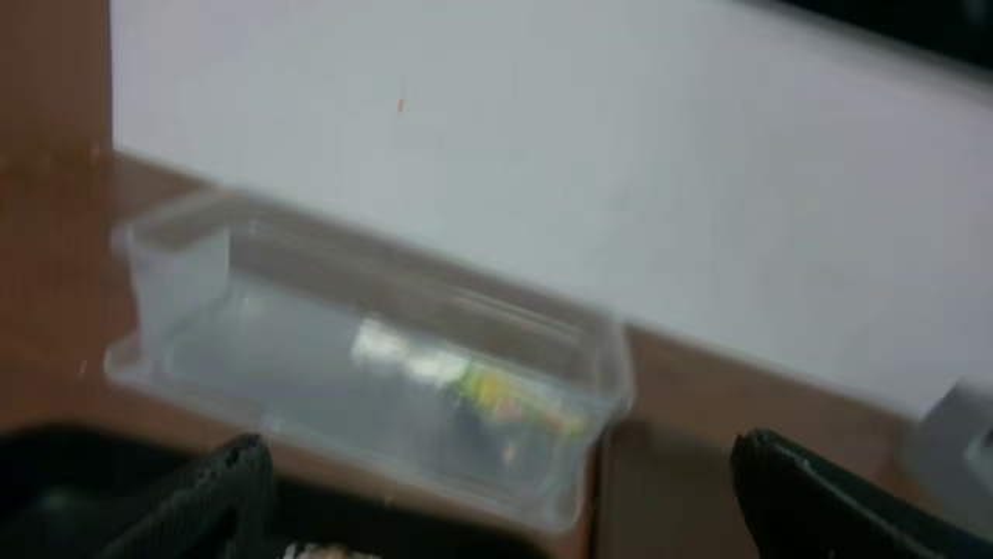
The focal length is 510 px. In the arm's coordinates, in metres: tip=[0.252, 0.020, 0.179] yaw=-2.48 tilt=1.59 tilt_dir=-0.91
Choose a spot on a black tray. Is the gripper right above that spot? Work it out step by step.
Black tray: at (70, 465)
Spot straight below the gripper: below the image
Offset right in the image: about -0.165 m
Offset up in the image: about 0.115 m
Image right, in the arm's axes = (cos(yaw), sin(yaw)) = (cos(-2.48), sin(-2.48)) = (-0.789, -0.614)
Image up, in the arm's axes = (-sin(yaw), cos(yaw)) = (0.614, -0.789)
Move = offset right * image right + offset up * image up = -0.165 * (-0.789, -0.614) + 0.115 * (0.614, -0.789) = (0.201, 0.011) m
Goal = tip + move = (0.252, 0.020) + (0.201, 0.011) = (0.453, 0.031) m
Length of the move = sqrt(0.201^2 + 0.011^2) = 0.201 m
Lined up (within 0.02 m)? 0.201 >= 0.02, so no
